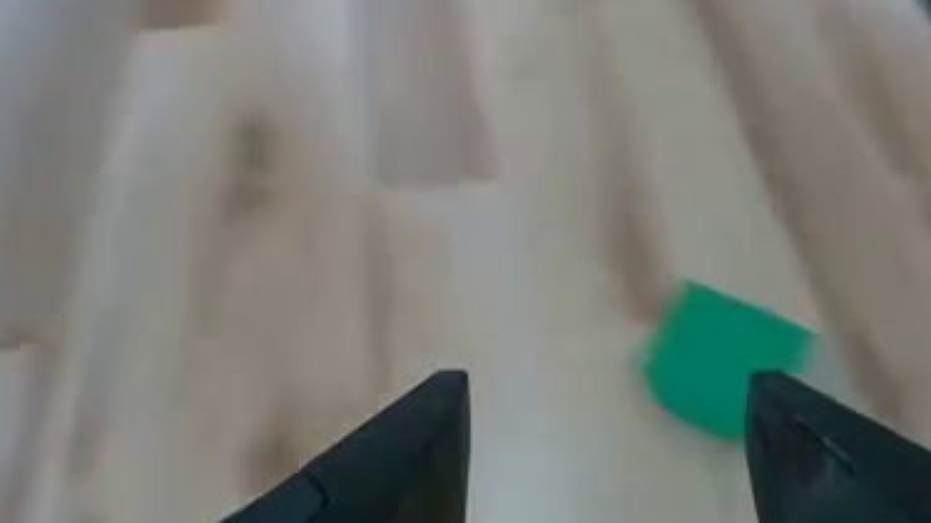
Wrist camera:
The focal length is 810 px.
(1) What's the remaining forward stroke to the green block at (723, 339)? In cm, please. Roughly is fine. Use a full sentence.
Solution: The along-axis distance from the fingertips to the green block at (723, 339) works out to 10 cm.
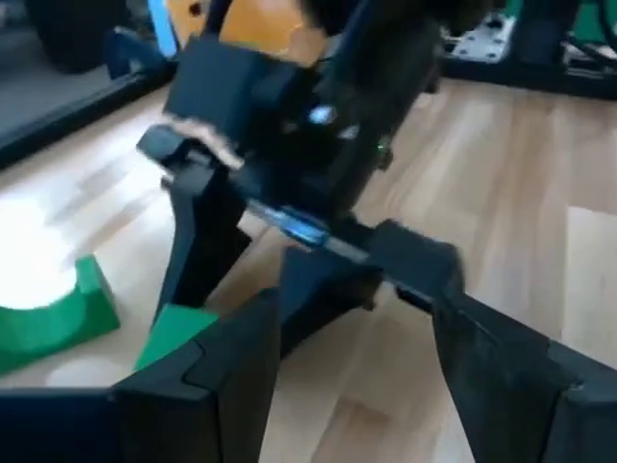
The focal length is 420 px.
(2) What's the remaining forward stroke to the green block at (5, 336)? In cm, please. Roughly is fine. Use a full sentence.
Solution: The along-axis distance from the fingertips to the green block at (5, 336) works out to 6 cm.
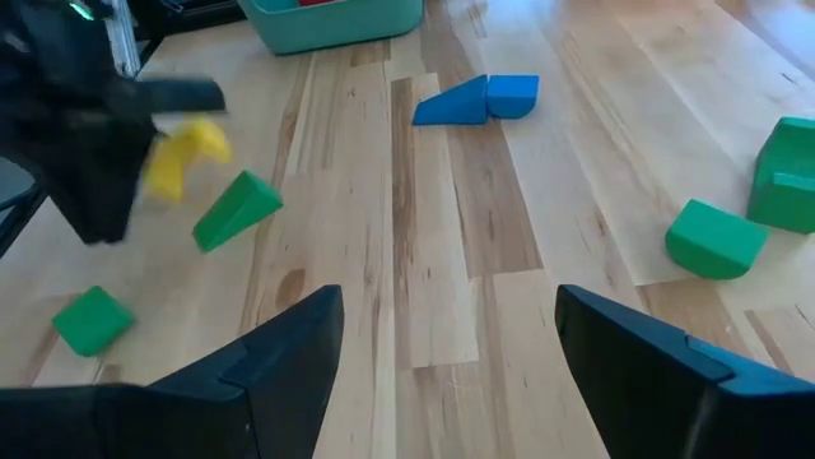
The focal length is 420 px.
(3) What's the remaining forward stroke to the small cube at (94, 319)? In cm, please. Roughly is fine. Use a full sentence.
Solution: The along-axis distance from the fingertips to the small cube at (94, 319) works out to 11 cm.
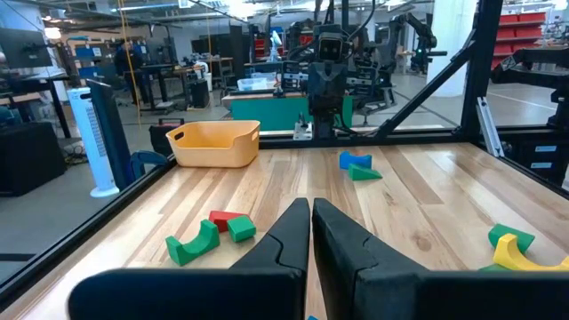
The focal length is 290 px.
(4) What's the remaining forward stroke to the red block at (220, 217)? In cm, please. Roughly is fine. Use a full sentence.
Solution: The along-axis distance from the fingertips to the red block at (220, 217) works out to 27 cm.
